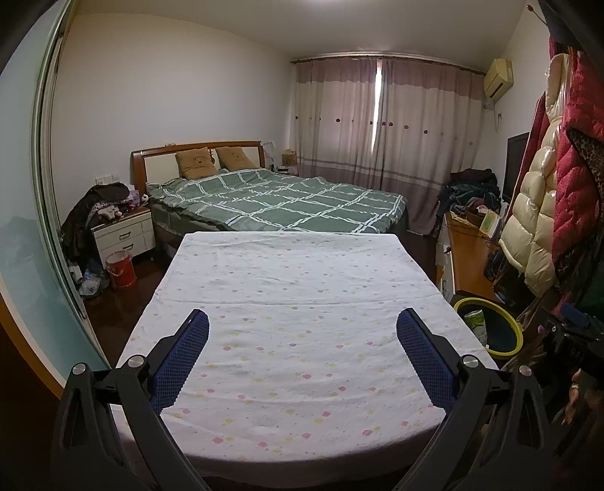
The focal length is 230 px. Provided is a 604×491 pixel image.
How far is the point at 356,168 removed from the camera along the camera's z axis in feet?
10.19

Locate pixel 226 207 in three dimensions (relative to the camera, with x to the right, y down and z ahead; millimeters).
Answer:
(-493, -284, 1506)

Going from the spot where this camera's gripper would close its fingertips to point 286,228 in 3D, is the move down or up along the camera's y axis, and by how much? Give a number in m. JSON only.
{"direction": "up", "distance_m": 0.143}

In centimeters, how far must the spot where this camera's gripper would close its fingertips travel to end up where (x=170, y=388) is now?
8.3

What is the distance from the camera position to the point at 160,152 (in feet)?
6.22

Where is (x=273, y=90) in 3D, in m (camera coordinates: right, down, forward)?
(-0.395, -2.442, 2.968)

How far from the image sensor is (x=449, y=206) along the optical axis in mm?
1998

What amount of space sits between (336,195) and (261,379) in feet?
6.29

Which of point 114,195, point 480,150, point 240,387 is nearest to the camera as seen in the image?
point 240,387

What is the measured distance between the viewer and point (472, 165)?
2.30 metres

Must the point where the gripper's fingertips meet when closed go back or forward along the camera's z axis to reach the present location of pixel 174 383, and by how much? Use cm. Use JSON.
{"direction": "back", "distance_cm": 6.1}

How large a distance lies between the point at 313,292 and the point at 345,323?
0.336ft

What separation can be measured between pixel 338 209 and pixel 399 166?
5.883 feet

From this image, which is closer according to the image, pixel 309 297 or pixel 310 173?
pixel 309 297

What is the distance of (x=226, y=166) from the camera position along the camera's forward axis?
2532 millimetres

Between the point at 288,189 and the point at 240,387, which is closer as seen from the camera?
the point at 240,387

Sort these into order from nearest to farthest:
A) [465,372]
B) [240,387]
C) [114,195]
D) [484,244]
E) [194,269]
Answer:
[465,372]
[240,387]
[194,269]
[484,244]
[114,195]

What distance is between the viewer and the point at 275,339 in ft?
1.08

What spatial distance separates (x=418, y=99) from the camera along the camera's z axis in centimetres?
230.8

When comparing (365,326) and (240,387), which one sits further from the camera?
(365,326)

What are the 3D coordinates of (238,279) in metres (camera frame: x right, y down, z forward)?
(-0.127, 0.063, 0.468)

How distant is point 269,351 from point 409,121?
10.624ft

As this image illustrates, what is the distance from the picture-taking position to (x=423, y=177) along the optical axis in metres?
2.66

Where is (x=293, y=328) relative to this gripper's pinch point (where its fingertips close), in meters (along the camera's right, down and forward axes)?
(-0.009, 0.092, 0.224)

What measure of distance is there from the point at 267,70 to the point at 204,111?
1.33 m

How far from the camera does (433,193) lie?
2633 millimetres

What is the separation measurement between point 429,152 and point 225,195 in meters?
2.55
